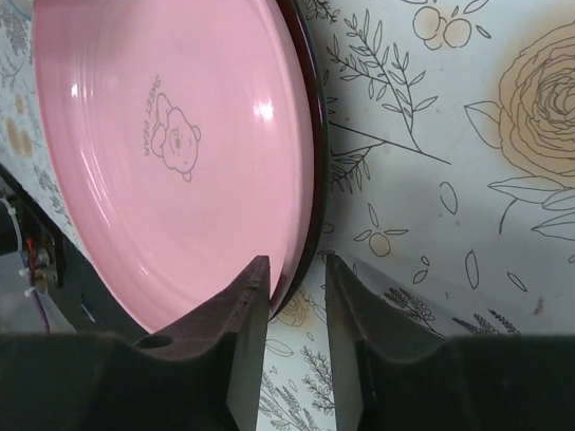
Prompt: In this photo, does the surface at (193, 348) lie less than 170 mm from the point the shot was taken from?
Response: Yes.

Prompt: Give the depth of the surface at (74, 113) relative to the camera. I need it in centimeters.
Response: 25.1

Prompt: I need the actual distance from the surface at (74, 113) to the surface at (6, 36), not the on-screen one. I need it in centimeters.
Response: 21.4

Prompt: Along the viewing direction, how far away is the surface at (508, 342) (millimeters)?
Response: 33

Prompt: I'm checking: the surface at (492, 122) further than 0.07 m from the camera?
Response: Yes.

